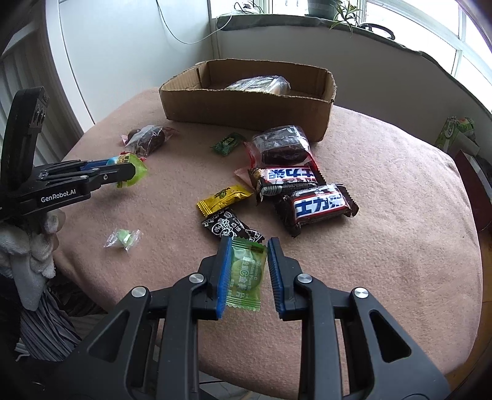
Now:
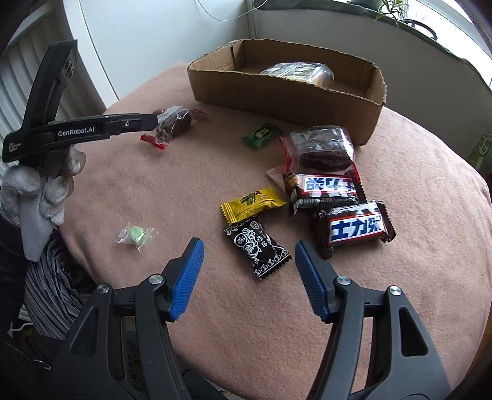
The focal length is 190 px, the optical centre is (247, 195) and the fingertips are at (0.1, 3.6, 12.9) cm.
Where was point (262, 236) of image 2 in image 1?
[235, 222]
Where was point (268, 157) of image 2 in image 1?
[236, 161]
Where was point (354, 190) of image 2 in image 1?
[313, 176]
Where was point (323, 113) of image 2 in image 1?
[280, 116]
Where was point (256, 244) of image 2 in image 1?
[231, 230]
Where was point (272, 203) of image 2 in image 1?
[241, 195]
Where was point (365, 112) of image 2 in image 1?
[317, 110]
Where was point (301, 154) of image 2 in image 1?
[262, 152]
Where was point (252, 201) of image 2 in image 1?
[224, 195]
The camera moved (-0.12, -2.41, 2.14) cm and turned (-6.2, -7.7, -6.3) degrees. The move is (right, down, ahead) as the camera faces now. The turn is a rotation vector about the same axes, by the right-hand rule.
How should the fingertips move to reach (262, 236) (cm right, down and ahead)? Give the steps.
In image 1: (235, 222)
Lens distortion: small
Corrected for the turn = (235, 222) rotated by (6.2, 7.7, 6.3) degrees = (259, 201)
Disparity in y = 201 - 236 = -35 px
Pixels from centre = 201 - 195 = 6 px
Depth = (focal length * move down - pixels from centre * move ahead) / disparity = (190 * (-2.41) - 6 * 2.14) / (-35) = (-457.9 - 12.84) / (-35) = -470.74 / (-35) = 13.4 cm
Right of the camera = (x - centre x) * depth / focal length = (262 - 247) * 13.4 / 190 = 1.1 cm
Down from the camera = (y - centre y) * depth / focal length = (236 - 195) * 13.4 / 190 = 2.9 cm
From the fingertips = (right, down, depth) - fingertips = (1.1, 2.9, 13.4) - (0.1, 3.6, 12.9) = (1.0, -0.7, 0.5) cm
If I closed now, would that point be between the fingertips? maybe
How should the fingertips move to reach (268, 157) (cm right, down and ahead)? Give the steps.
In image 1: (236, 161)
Lens distortion: small
Corrected for the turn = (236, 161) rotated by (6.2, 7.7, 6.3) degrees = (267, 140)
Disparity in y = 140 - 157 = -17 px
Pixels from centre = 140 - 195 = -55 px
Depth = (focal length * move down - pixels from centre * move ahead) / disparity = (190 * (-2.41) - (-55) * 2.14) / (-17) = (-457.9 - (-117.7)) / (-17) = -340.2 / (-17) = 20.0 cm
Right of the camera = (x - centre x) * depth / focal length = (268 - 247) * 20.0 / 190 = 2.2 cm
Down from the camera = (y - centre y) * depth / focal length = (157 - 195) * 20.0 / 190 = -4.0 cm
From the fingertips = (right, down, depth) - fingertips = (2.2, -4.0, 20.0) - (0.1, 3.6, 12.9) = (2.1, -7.6, 7.1) cm
If I closed now, would that point be between the fingertips? no
